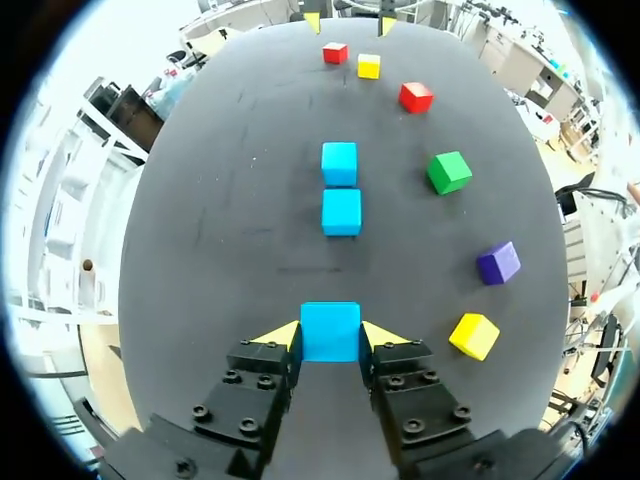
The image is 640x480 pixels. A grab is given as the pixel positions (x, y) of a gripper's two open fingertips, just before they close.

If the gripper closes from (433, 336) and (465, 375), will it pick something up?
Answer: No

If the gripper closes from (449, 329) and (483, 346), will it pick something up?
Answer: Yes

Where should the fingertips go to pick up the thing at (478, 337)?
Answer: [[442, 320], [490, 349]]

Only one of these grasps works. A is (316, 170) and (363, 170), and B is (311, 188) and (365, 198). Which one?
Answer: A

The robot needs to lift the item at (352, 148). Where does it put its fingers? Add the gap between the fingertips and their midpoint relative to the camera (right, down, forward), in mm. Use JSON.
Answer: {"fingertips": [[313, 170], [366, 169]], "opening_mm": 52, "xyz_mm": [9, -73, 195]}

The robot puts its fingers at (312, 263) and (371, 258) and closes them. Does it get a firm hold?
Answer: No

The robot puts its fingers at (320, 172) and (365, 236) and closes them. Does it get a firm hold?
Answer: No

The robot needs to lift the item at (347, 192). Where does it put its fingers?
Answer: [[313, 217], [370, 217]]

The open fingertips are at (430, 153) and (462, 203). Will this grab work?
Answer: Yes

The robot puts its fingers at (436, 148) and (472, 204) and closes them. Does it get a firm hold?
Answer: Yes

